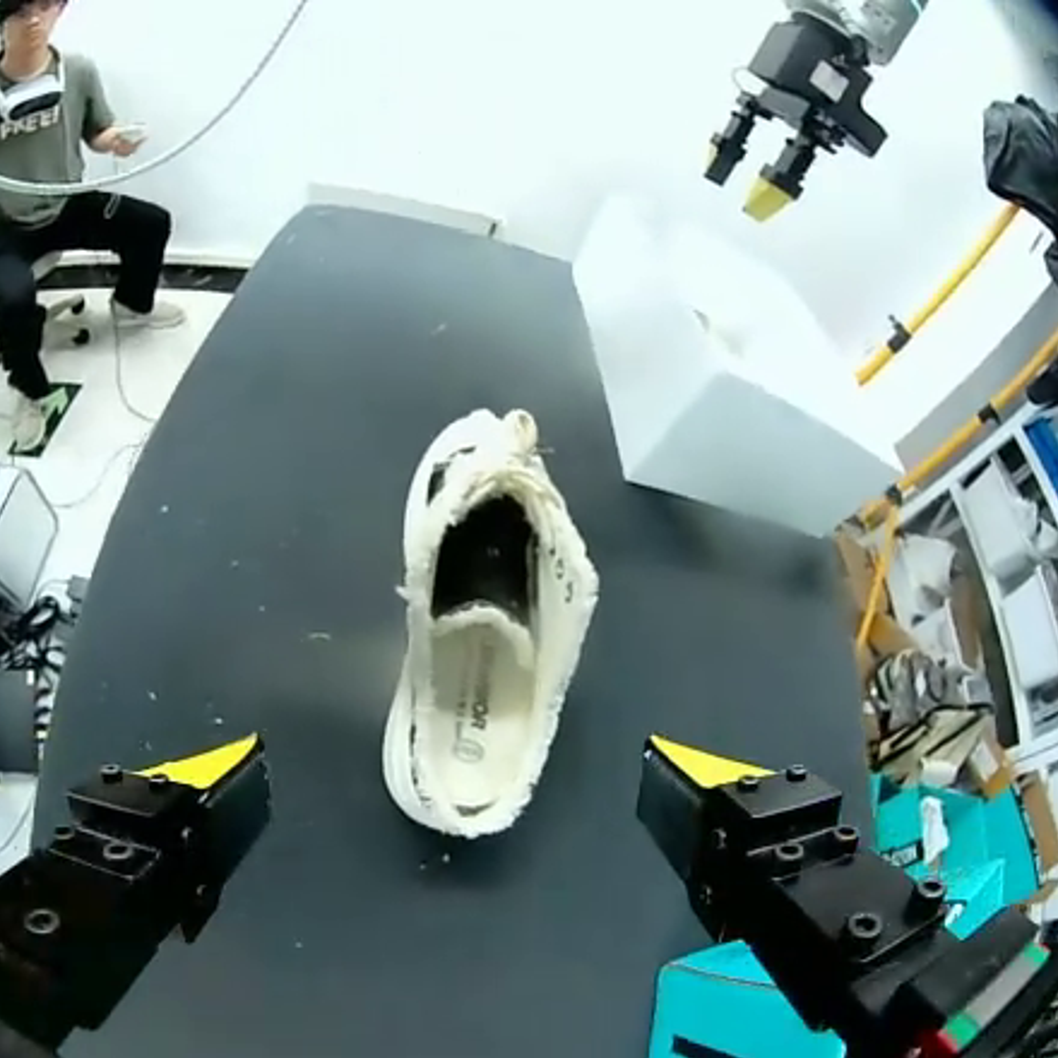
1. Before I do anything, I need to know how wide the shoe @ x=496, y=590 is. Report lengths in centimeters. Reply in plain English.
8cm
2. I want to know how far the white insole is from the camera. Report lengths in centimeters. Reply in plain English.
Looks like 27cm.
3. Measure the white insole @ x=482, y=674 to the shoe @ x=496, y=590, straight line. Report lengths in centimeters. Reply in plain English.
Somewhere around 5cm.
